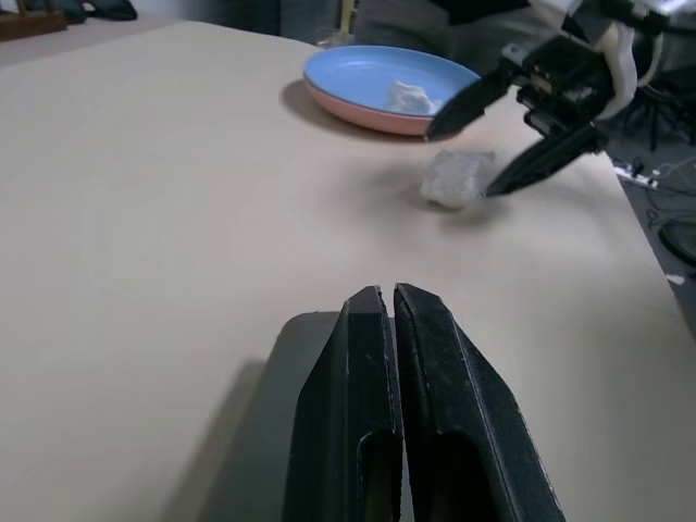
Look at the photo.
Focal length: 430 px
Depth of the pink plate near (359, 113) from the viewer? Reply in plain English.
=> Its depth is about 14.9 inches.
Tell me how far into the scene point (659, 64) sits, measured from the camera. Reply in plain English.
=> It's roughly 10.8 inches from the lens.
hey which is further back, the small white scrap near (408, 95) or point (415, 75)
Reply in plain English.
=> Probably point (415, 75).
Do you think point (357, 376) or point (551, 90) is closer to the camera? Reply in plain English.
=> point (357, 376)
Is point (338, 337) at a shallower depth than point (419, 240)?
=> yep
Is distance camera to point (501, 187) smaller than 5 inches?
=> nope
Please give distance of the small white scrap near (408, 95) from the pink plate near (359, 113). Reply in plain English.
=> The distance is about 3.0 inches.
